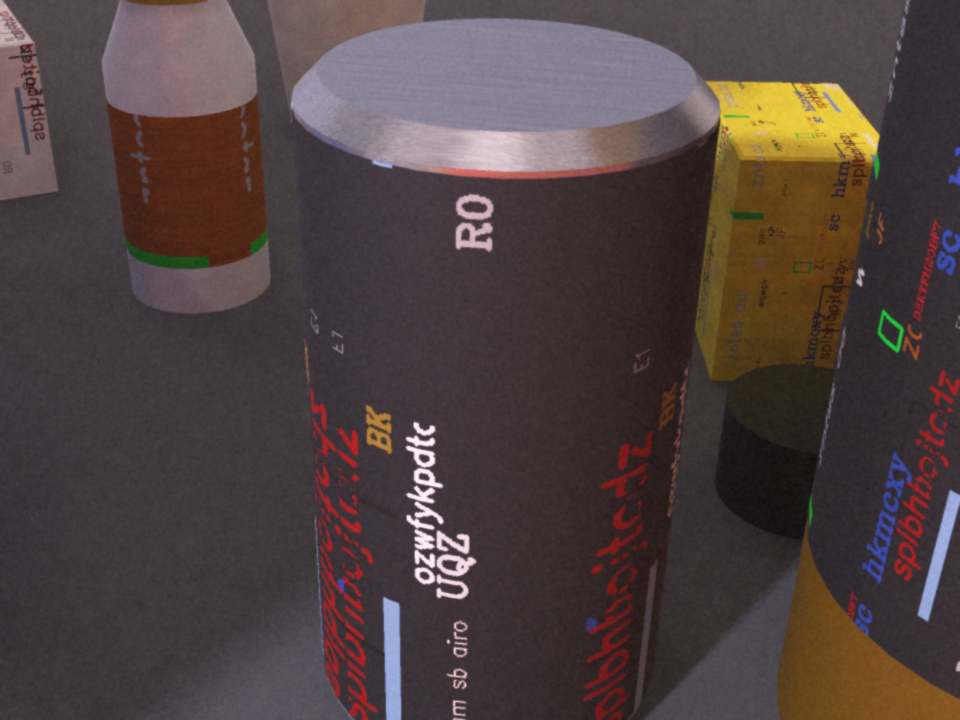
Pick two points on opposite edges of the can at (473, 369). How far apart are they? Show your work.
Real span ≈ 6.2 cm
Endpoints: (306, 369), (689, 369)
Span in pixels = 689 - 306 = 383 px
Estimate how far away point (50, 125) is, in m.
0.519
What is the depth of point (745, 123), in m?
0.336
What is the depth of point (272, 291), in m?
0.390
